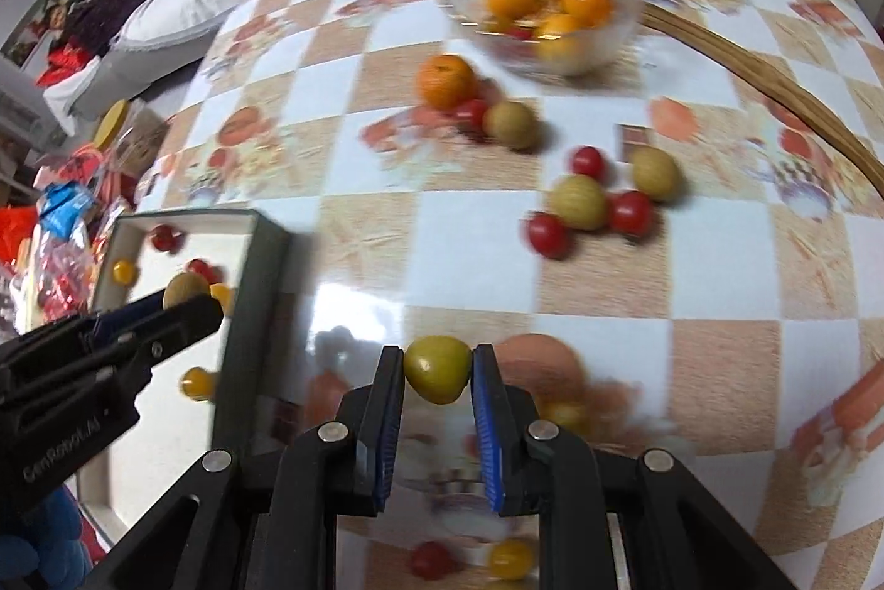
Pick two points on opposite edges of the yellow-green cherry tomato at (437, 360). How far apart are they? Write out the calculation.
Real size ≈ 2.2 cm
Edges: (437, 335), (437, 404)
Apparent size = 404 - 335 = 69 px
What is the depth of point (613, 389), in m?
0.152
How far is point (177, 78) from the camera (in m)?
1.510
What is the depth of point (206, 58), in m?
0.373
